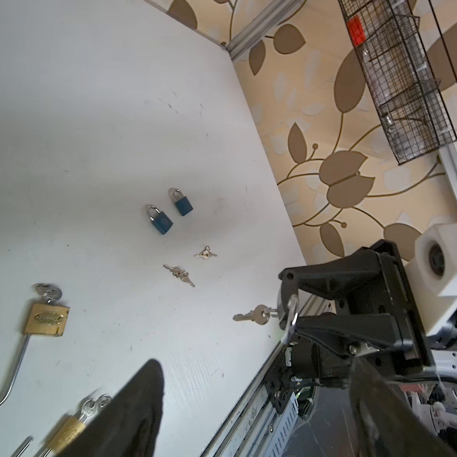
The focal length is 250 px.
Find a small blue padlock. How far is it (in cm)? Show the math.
Position in the image: (161, 221)
Edge pixels: (147, 206), (168, 229)
Size in the image = sqrt((168 - 147)**2 + (229 - 206)**2) = 31 px
True size ~ 4.4 cm
Depth = focal length * true size / size in the image = 250 * 4.4 / 31 = 35.5 cm
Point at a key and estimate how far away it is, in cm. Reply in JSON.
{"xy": [204, 254], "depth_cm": 43.6}
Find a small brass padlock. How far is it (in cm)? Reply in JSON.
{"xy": [49, 315], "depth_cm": 23.9}
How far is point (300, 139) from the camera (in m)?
0.763
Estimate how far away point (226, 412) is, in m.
0.380
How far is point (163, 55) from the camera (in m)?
0.502
